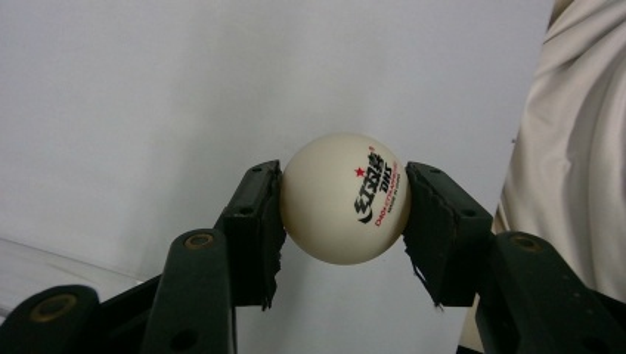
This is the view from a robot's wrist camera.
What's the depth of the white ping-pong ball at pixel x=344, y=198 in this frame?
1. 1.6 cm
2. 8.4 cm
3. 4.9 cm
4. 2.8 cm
2
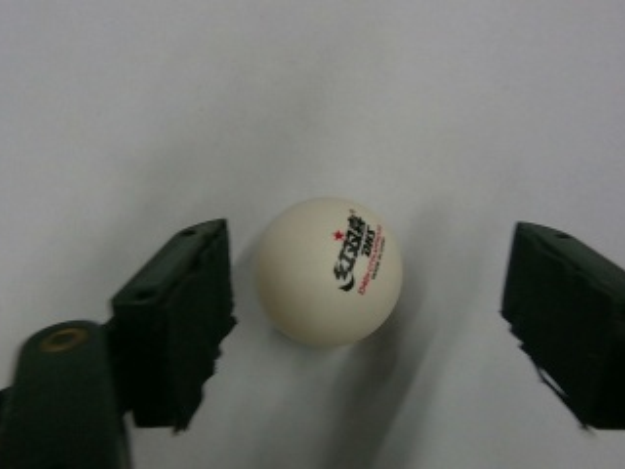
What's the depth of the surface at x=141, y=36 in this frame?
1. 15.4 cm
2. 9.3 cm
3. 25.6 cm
1
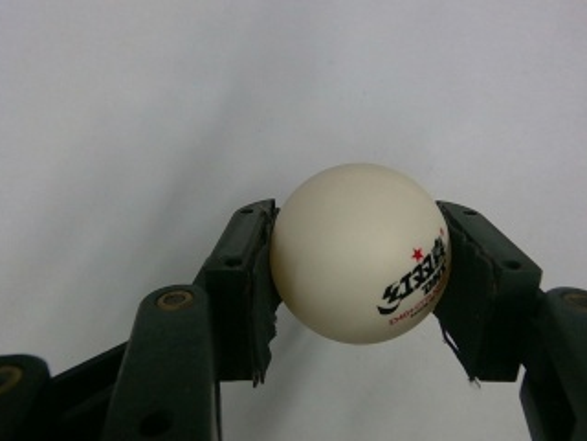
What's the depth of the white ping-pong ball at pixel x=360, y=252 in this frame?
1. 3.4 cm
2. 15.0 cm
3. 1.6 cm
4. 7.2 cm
4
